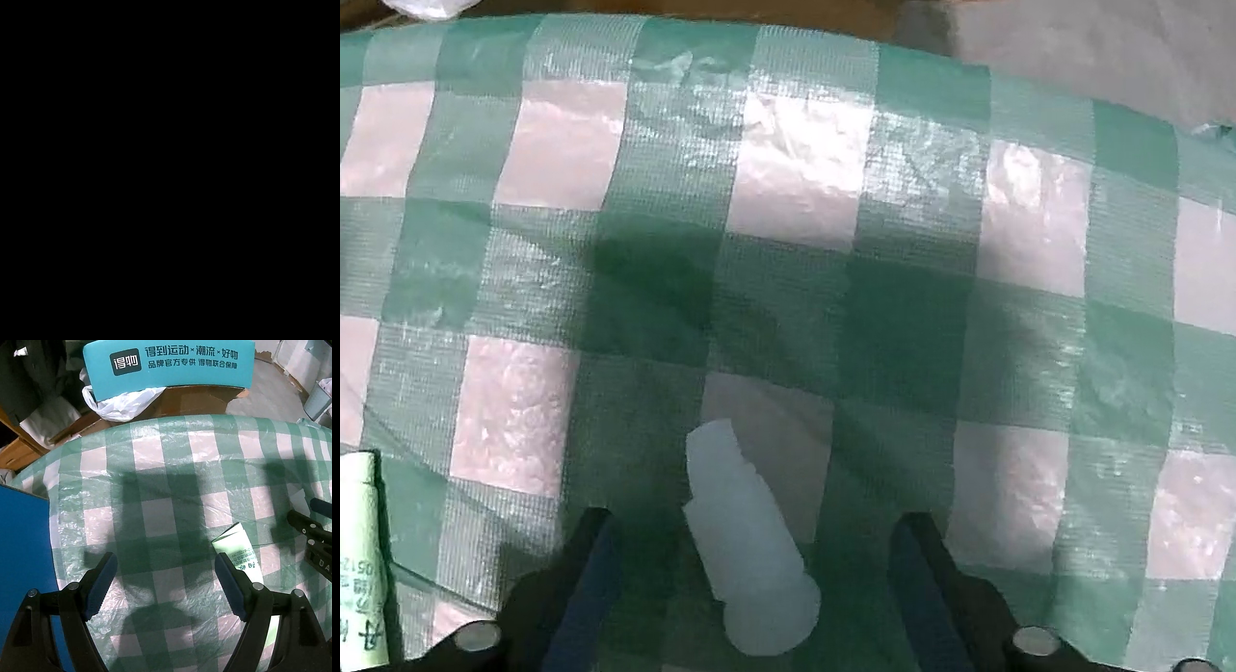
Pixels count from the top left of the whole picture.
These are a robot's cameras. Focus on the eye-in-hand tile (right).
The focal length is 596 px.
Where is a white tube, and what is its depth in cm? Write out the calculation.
Pixel: (747, 544)
Endpoints: (697, 554), (786, 523)
Size in the image = sqrt((786 - 697)**2 + (554 - 523)**2) = 94 px
Physical size ~ 2.1 cm
Distance = focal length * physical size / size in the image = 596 * 2.1 / 94 = 13.3 cm
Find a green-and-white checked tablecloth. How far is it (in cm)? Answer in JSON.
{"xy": [1116, 332], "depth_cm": 13.1}
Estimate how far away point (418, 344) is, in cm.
13.5
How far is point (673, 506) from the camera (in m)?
0.132
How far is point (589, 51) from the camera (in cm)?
13.4
